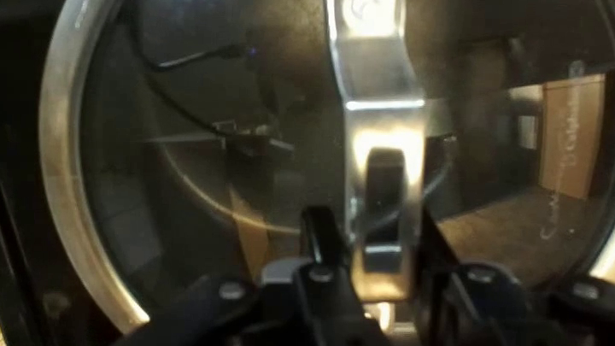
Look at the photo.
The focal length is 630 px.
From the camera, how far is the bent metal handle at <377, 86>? approximately 14.3 centimeters
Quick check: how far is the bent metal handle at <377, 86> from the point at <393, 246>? approximately 3.7 centimeters
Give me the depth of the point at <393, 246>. approximately 14.8 centimeters
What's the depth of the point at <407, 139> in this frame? approximately 14.1 centimeters
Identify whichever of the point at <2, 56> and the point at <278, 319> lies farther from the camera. the point at <2, 56>
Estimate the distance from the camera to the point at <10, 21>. approximately 27.4 centimeters
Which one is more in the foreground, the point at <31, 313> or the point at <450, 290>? the point at <450, 290>
